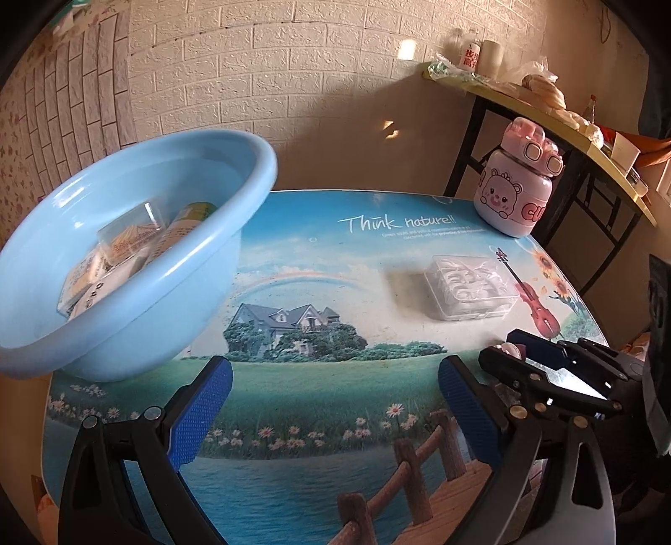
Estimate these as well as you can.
Q: What depth does the camera see the light-blue plastic basin at pixel (126, 268) at?
A: 13.2 cm
Q: what is distance between the point at (406, 270) and the light-blue plastic basin at pixel (126, 268)
A: 22.4 cm
Q: Tell me how far into the scene the point at (235, 368) sits, measured from the camera.
A: 14.6 cm
Q: At what distance from the camera does the point at (368, 297) appear?
A: 19.7 cm
Q: How far off is the point at (165, 283) from whoever took this picture?
A: 6.9 cm
Q: What's the camera's distance to the point at (466, 237)?
A: 27.8 cm
Q: Say the depth of the point at (525, 387).
A: 10.8 cm
